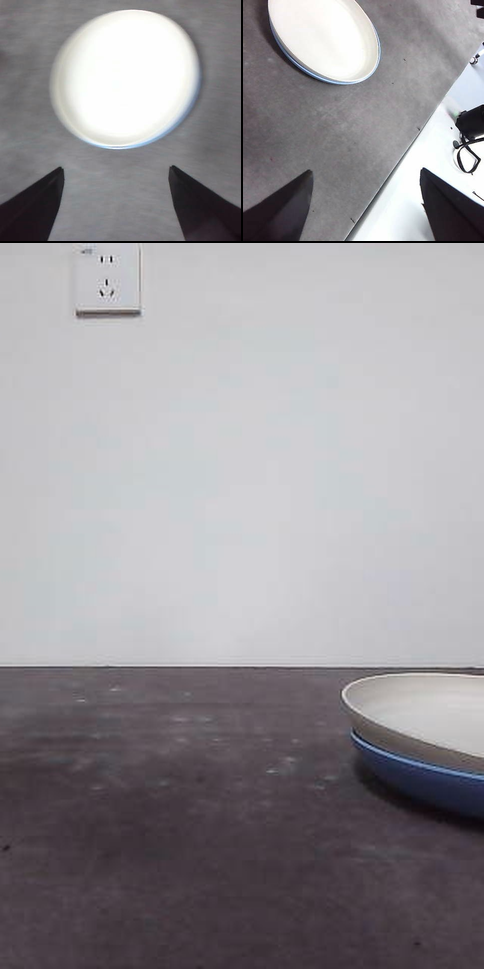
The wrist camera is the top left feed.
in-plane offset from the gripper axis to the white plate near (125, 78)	right: 1.4 cm, up: 0.6 cm
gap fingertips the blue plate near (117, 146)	18.5 cm
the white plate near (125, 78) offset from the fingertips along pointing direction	24.2 cm
